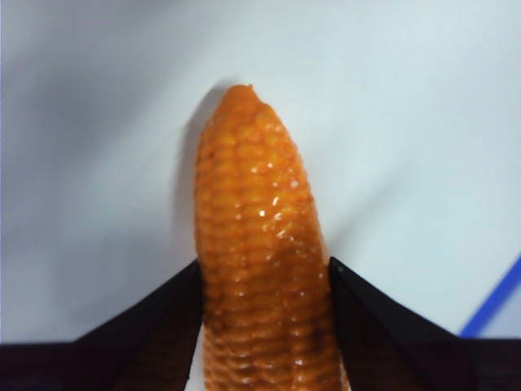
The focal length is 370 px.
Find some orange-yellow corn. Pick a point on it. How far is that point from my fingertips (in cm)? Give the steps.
Where the fingertips would meet: pixel (266, 270), depth ≈ 13.3 cm
Orange-yellow corn: pixel (270, 333), depth ≈ 10.8 cm
Forward = object depth − fingertip depth = 10.8 − 13.3 = -2.5 cm
Right of the fingertips ≈ 0.1 cm
Down from the fingertips ≈ 1.3 cm
Total distance = √(forward² + right² + down²) = √((-2.5)² + 0.1² + 1.3²) = 2.8 cm
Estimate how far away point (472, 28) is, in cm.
15.6
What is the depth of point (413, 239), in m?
0.171
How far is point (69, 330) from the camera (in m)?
0.144
